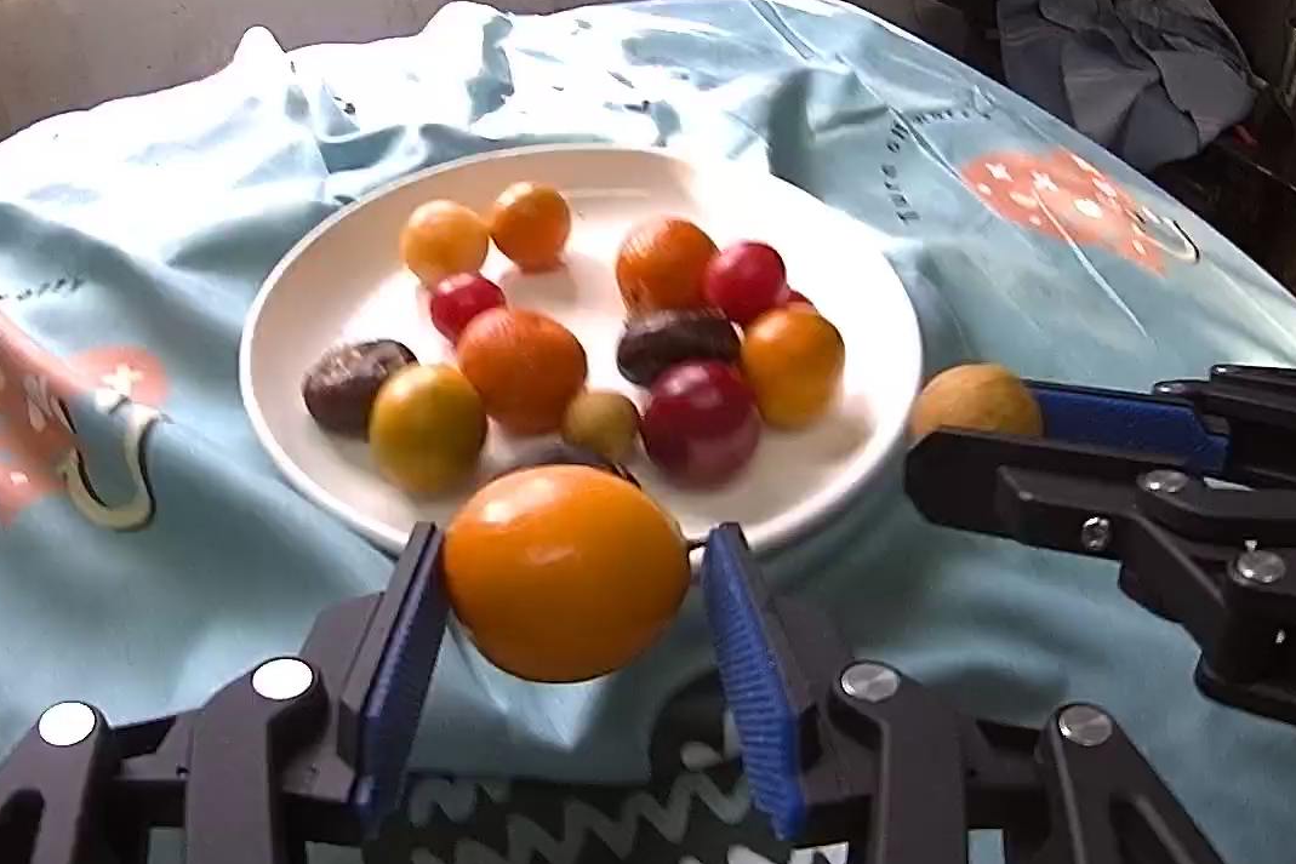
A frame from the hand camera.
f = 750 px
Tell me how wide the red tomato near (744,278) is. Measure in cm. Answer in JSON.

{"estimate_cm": 2.7}

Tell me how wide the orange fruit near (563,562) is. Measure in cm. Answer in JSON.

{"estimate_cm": 3.5}

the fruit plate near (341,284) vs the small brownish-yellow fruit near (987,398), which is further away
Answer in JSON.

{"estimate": "fruit plate"}

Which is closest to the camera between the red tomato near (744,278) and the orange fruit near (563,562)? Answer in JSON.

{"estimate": "orange fruit"}

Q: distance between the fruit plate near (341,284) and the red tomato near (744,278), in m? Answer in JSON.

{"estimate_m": 0.170}

